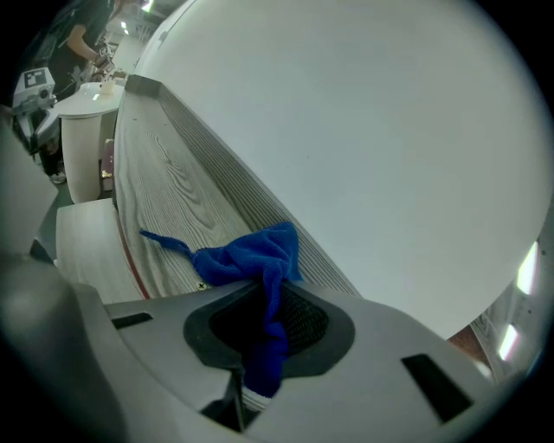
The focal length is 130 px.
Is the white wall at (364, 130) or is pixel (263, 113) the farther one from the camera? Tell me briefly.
Pixel (263, 113) is further.
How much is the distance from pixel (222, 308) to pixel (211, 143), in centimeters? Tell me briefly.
That's roughly 21.2 centimetres.
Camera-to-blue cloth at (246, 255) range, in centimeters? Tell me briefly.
Approximately 10.7 centimetres.
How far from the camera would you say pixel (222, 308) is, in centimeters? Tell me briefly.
Roughly 6.0 centimetres.
